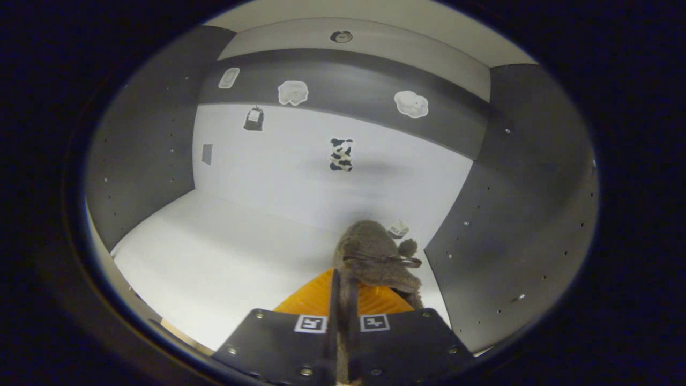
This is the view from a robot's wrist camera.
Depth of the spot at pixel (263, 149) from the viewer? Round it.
about 0.24 m
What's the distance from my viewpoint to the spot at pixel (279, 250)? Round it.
about 0.23 m
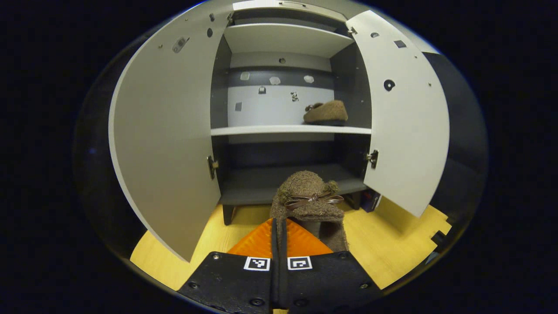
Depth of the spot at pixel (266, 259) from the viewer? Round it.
about 0.06 m
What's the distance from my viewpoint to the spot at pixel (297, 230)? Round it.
about 0.12 m
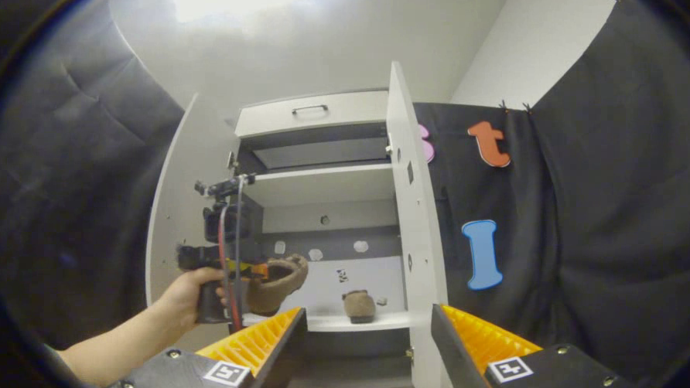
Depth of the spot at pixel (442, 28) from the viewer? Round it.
about 1.49 m
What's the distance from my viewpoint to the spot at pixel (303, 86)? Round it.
about 2.06 m
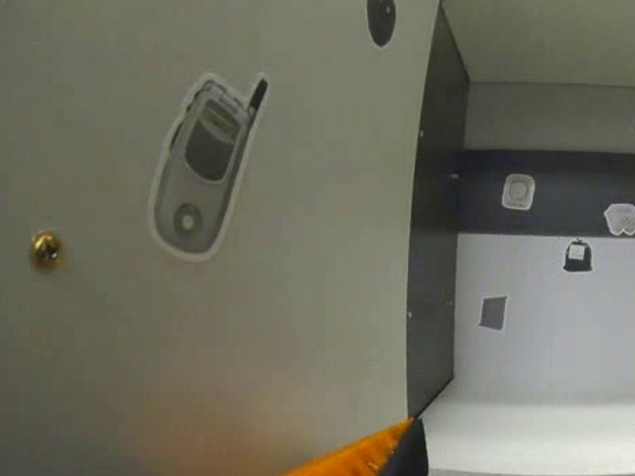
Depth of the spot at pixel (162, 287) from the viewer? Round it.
about 0.10 m
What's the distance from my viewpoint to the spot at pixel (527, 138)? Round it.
about 0.48 m
